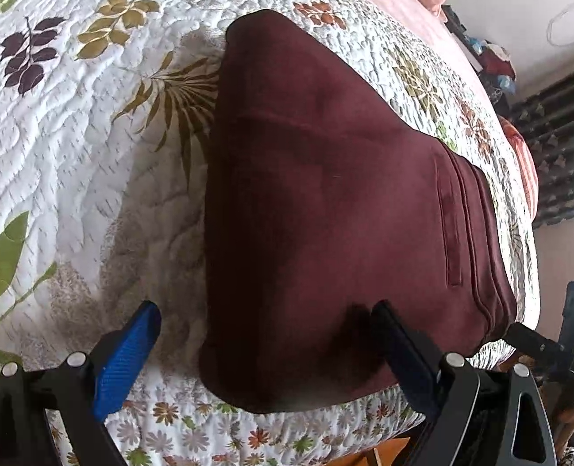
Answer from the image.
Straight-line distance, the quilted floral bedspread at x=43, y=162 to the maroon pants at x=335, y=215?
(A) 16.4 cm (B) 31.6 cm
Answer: A
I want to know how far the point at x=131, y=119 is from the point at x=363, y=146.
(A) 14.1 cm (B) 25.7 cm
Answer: A
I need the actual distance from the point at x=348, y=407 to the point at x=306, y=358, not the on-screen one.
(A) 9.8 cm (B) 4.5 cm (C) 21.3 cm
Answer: A
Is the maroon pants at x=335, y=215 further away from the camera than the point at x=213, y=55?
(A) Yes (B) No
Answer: B
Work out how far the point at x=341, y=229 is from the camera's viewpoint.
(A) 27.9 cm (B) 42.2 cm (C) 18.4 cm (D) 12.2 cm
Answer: D
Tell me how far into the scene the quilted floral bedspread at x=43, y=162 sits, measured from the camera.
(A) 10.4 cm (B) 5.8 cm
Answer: A
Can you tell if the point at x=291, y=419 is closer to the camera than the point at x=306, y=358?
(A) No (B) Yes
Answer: A
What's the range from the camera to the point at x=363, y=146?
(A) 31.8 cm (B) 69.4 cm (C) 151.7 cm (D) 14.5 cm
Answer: D
